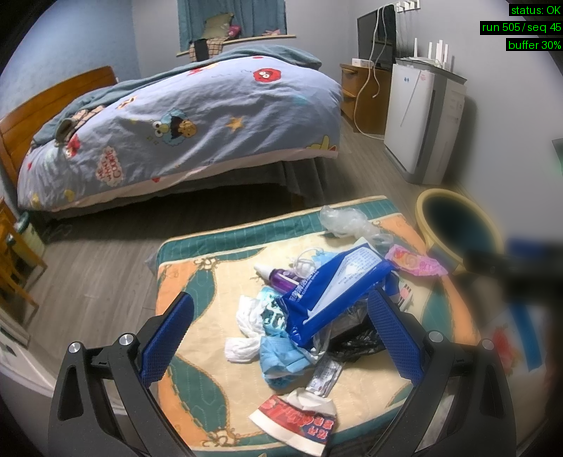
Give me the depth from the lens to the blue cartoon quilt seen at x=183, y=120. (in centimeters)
52.5 centimeters
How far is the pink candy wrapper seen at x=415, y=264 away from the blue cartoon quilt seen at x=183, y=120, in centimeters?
67.8 centimeters
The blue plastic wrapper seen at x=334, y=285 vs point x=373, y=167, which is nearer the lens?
the blue plastic wrapper seen at x=334, y=285
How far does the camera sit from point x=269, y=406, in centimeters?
20.0 centimeters
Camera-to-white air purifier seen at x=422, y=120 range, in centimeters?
69.4 centimeters
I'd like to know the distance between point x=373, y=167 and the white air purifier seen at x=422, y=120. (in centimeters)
38.5 centimeters
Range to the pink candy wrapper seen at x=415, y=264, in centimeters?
32.3 centimeters
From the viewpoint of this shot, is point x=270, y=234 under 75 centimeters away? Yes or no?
yes
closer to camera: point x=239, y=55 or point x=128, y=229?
point x=239, y=55
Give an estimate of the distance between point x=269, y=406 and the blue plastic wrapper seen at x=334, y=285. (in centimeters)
17.3 centimeters
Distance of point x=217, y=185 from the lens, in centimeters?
68.6 centimeters
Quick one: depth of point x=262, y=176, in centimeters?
64.7 centimeters
